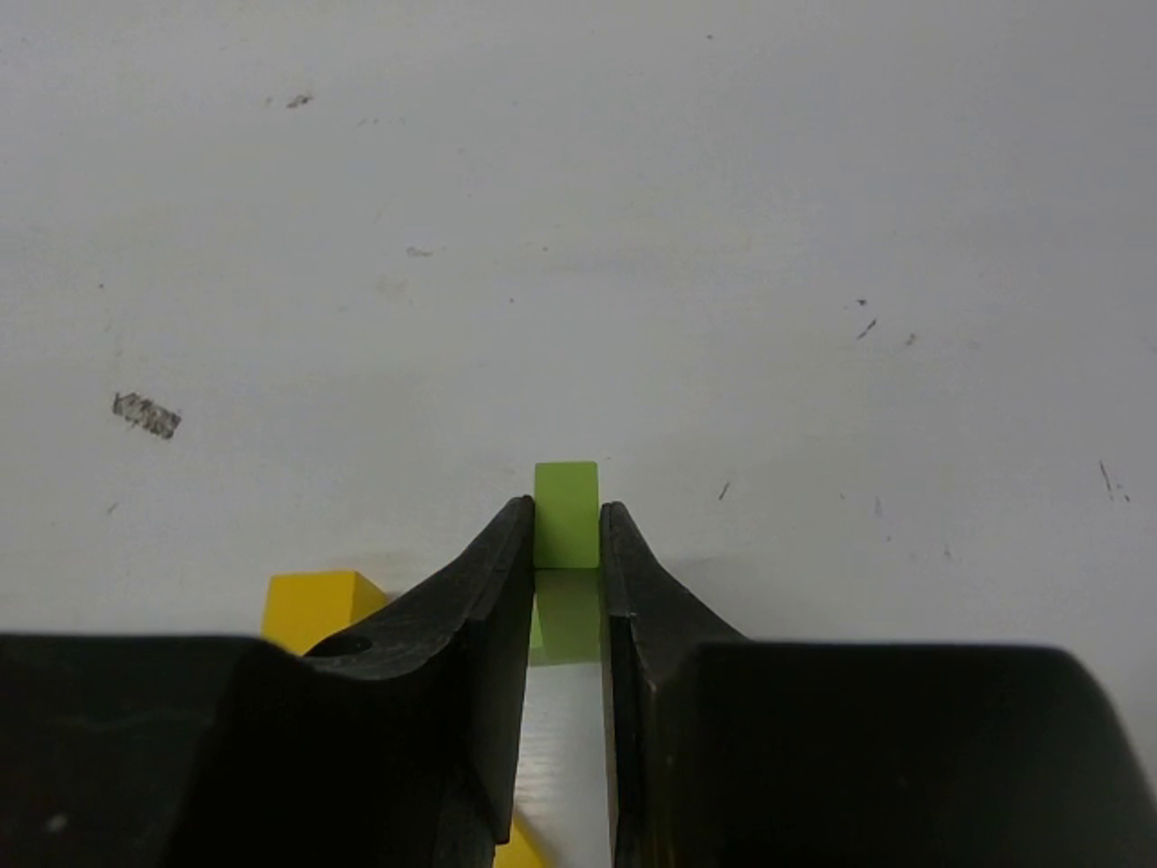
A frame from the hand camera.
The yellow block at (x=311, y=606) sits toward which compass direction, west or east, if this photo was taken with the camera level and looking south? east
When the yellow block at (x=311, y=606) is pulled away from the green block at (x=568, y=483), which side of the yellow block at (x=311, y=606) goes first, left or right? left
